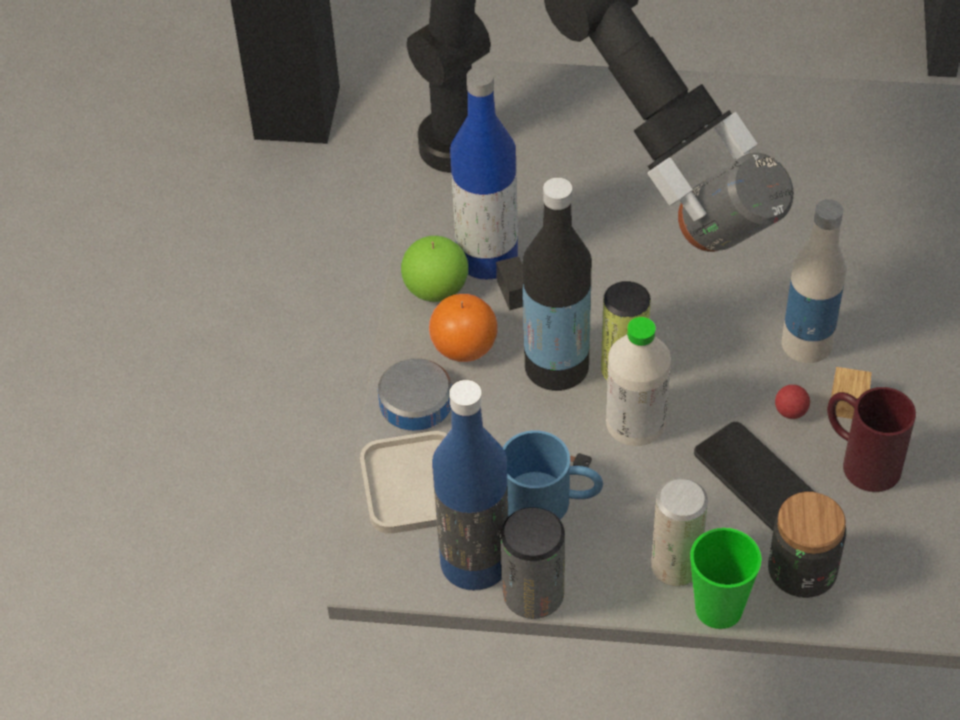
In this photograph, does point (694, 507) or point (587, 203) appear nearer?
point (694, 507)

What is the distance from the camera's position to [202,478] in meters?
3.128

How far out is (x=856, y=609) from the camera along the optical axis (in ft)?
6.693

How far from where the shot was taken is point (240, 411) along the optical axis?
126.40 inches

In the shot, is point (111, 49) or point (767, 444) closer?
point (767, 444)

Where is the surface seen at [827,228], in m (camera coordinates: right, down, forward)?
(0.377, -0.143, 2.087)

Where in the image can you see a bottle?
(470,495)

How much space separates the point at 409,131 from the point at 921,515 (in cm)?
172.6

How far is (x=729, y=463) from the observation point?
2.152 meters

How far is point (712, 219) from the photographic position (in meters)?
2.031

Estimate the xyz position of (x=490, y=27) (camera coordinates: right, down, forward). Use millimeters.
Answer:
(21, -653, 3780)

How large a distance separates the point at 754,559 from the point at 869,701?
3.148ft

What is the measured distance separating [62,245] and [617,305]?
5.263 ft

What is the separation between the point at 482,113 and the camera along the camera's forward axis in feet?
7.063

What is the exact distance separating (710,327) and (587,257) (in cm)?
25.5

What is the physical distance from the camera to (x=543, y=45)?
3744 millimetres

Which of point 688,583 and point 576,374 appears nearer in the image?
point 688,583

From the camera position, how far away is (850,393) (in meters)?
2.168
